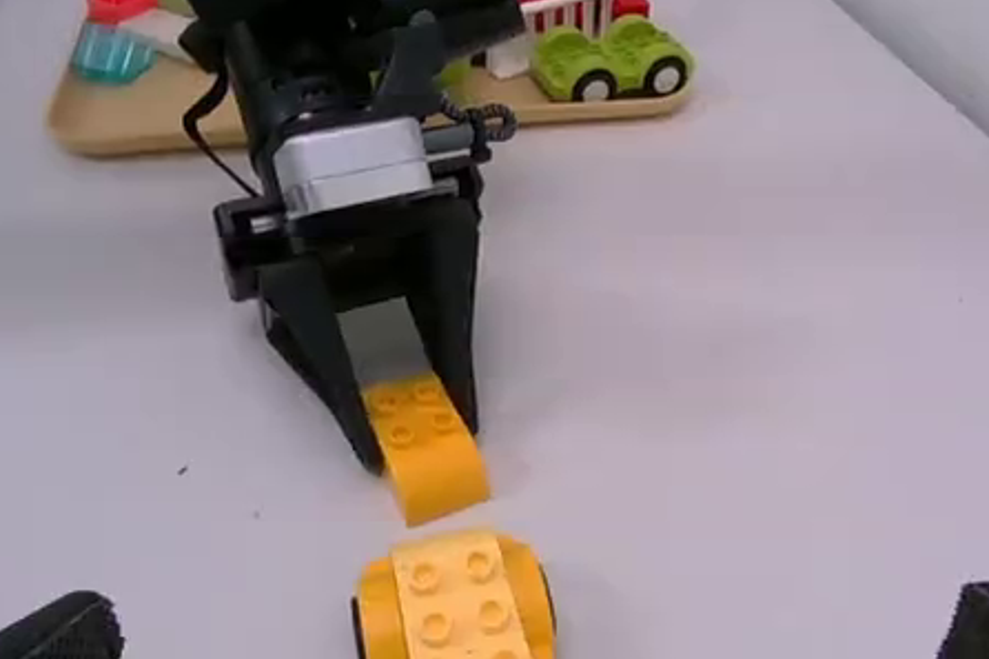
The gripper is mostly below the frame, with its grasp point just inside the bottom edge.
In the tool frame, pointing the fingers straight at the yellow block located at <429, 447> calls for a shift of 0.04 metres to the left and 0.11 metres down.
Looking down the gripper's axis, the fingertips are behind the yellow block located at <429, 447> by 0.19 metres.
